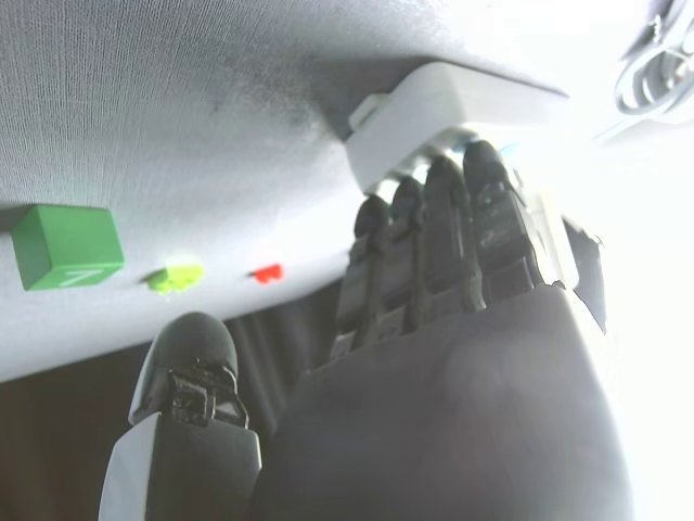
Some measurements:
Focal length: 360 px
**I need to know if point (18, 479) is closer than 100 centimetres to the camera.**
yes

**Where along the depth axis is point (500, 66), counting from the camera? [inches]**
7.6 inches

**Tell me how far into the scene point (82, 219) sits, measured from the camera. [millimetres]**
158 millimetres

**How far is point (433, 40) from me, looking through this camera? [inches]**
5.9 inches

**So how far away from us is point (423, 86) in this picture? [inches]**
6.3 inches

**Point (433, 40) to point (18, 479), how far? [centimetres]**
86.5 centimetres

